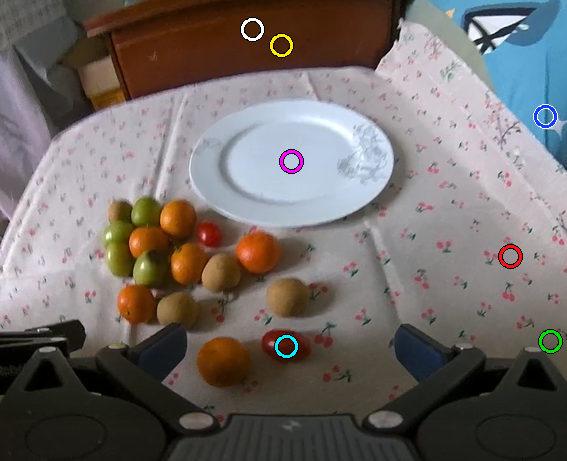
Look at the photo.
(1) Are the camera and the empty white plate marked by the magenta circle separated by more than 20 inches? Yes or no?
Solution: No
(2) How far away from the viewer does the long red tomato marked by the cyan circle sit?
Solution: Approx. 7.3 inches
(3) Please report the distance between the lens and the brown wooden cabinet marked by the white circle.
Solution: Approx. 16.0 inches
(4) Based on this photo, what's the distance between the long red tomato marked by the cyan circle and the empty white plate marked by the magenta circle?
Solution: Approx. 7.6 inches
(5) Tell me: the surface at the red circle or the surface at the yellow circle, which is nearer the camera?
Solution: The surface at the red circle
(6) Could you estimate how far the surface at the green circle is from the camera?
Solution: Approx. 6.7 inches
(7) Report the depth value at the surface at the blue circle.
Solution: Approx. 7.7 inches
